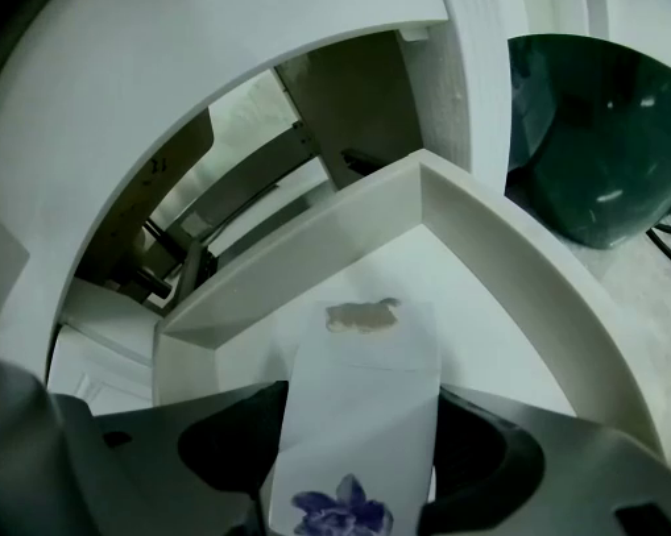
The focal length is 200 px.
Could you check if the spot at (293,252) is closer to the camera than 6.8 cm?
no
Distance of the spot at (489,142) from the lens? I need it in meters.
0.097
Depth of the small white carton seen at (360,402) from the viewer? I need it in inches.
2.8
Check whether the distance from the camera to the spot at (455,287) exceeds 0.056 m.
yes
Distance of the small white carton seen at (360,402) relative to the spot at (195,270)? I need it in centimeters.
27.8
